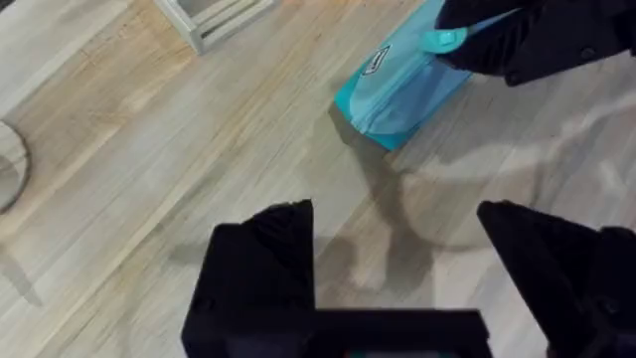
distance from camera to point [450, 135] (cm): 38.1
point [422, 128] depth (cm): 38.0
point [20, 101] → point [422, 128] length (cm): 40.0
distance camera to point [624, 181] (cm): 38.6
